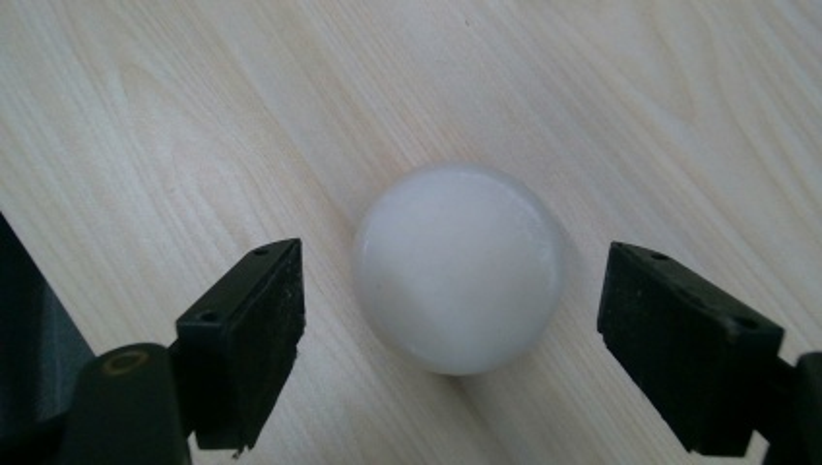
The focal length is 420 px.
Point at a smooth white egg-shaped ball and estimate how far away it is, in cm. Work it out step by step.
Position in the image: (458, 248)
Endpoints: (411, 359), (504, 173)
Apparent size = √((504 - 411)² + (359 - 173)²) = 208 px
True size ≈ 6.2 cm
Depth = focal length · true size / apparent size = 420 · 6.2 / 208 = 12.5 cm
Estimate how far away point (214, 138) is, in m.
0.16
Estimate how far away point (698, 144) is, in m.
0.16
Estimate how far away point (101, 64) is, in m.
0.16
